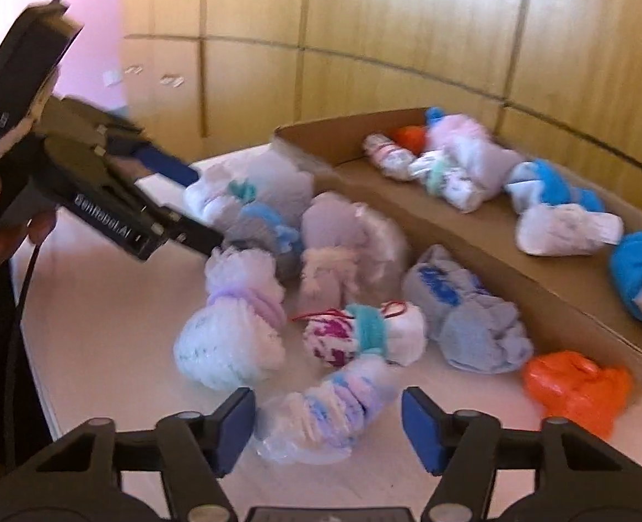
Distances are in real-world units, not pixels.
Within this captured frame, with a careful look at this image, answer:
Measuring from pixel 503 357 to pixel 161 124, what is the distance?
1156mm

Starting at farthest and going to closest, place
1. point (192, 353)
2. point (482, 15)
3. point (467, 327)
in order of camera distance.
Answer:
1. point (482, 15)
2. point (467, 327)
3. point (192, 353)

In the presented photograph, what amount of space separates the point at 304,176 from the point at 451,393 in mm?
163

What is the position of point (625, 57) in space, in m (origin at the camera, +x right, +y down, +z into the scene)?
(0.270, -0.196, 0.259)

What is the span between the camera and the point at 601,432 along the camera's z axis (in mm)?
140

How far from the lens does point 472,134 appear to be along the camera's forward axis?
1.223 feet

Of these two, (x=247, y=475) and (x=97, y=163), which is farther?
(x=97, y=163)

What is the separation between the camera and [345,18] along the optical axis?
491 millimetres

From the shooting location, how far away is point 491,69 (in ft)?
1.23

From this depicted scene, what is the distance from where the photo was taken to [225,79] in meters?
0.76

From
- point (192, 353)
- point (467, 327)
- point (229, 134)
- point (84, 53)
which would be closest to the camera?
point (192, 353)

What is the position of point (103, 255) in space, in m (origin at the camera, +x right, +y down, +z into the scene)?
(-0.155, -0.008, 0.264)

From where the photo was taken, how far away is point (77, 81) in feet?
6.15

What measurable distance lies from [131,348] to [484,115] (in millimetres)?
405

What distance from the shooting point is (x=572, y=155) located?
342 millimetres

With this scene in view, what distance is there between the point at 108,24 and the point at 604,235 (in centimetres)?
246.3

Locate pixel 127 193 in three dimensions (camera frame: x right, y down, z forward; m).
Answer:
(-0.105, -0.039, 0.203)

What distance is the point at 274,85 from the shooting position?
0.66 metres

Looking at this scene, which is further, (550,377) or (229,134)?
(229,134)

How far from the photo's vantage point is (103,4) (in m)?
1.71

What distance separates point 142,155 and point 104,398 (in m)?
0.18

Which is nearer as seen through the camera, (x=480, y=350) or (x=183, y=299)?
(x=480, y=350)

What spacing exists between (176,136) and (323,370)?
3.348 ft
